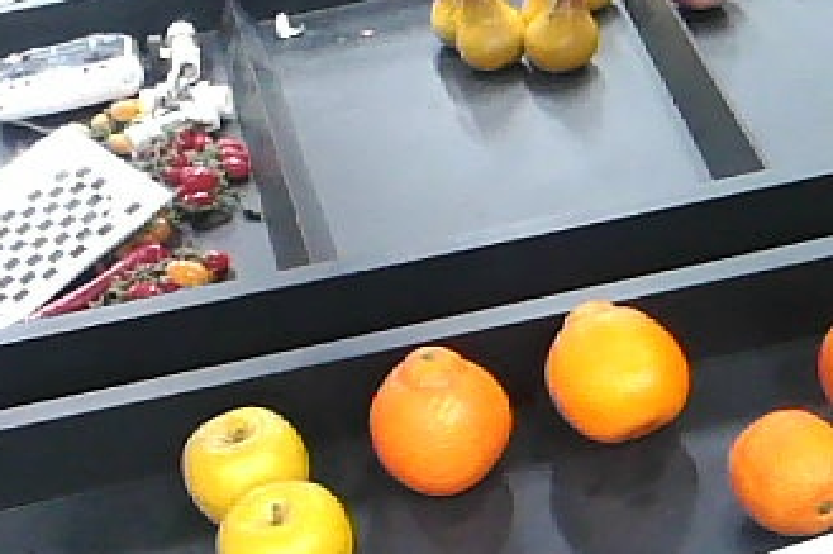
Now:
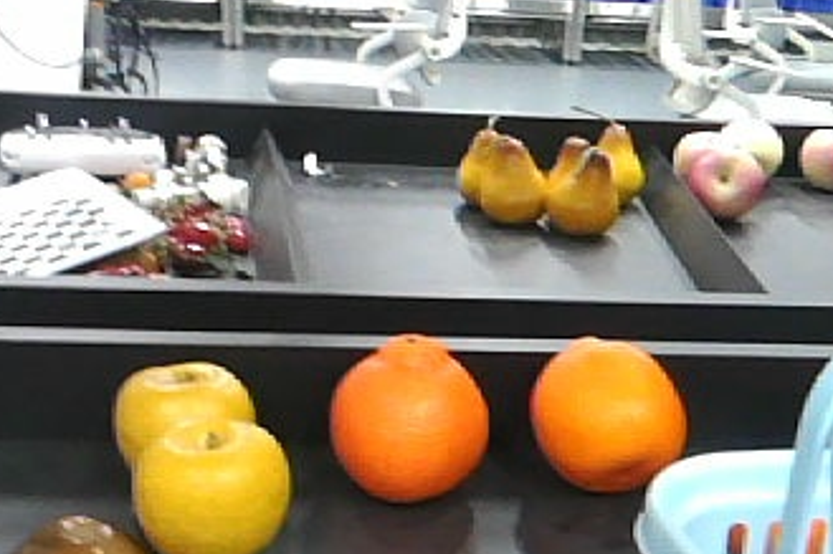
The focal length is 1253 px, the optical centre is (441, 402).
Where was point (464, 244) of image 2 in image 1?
[452, 111]
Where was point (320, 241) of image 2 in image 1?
[312, 142]
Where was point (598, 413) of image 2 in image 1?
[609, 389]
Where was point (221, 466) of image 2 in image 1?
[291, 540]
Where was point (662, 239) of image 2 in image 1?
[646, 55]
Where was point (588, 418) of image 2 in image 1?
[601, 396]
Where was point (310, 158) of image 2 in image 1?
[280, 18]
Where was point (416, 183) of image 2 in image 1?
[390, 25]
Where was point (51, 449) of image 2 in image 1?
[134, 491]
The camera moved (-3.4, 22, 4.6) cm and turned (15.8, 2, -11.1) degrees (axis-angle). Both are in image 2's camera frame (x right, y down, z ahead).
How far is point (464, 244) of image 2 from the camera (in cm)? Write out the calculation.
Match in image 1: (452, 111)
Lens distortion: small
Without the rotation = (452, 111) rotated by (-15.8, -2, 11.1) degrees = (430, 463)
Parallax in y = 463 - 244 = 219 px
Pixels from centre = 463 - 402 = 61 px
Depth = (focal length * move down - pixels from centre * move ahead) / parallax = (1253 * 22 - 61 * 4.6) / 219 = (27566 - 280.6) / 219 = 27285.4 / 219 = 124.6 cm
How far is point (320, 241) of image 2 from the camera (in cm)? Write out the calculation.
Match in image 1: (312, 142)
Lens distortion: small
Without the rotation = (312, 142) rotated by (-15.8, -2, 11.1) degrees = (289, 465)
Parallax in y = 465 - 241 = 224 px
Pixels from centre = 465 - 402 = 63 px
Depth = (focal length * move down - pixels from centre * move ahead) / parallax = (1253 * 22 - 63 * 4.6) / 224 = (27566 - 289.8) / 224 = 27276.2 / 224 = 121.8 cm
